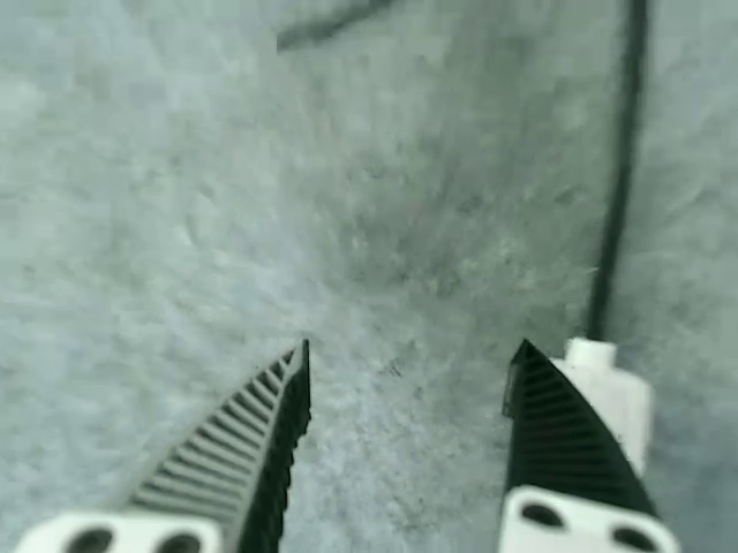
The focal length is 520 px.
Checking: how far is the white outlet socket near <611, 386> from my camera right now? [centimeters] Roughly 12.4 centimeters.
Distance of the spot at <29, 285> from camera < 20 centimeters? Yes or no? Yes.
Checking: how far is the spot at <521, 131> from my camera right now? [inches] It's about 5.2 inches away.
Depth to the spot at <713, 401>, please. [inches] 5.5 inches or so.
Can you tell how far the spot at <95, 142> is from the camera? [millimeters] Approximately 139 millimeters.
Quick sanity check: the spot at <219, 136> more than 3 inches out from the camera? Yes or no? Yes.
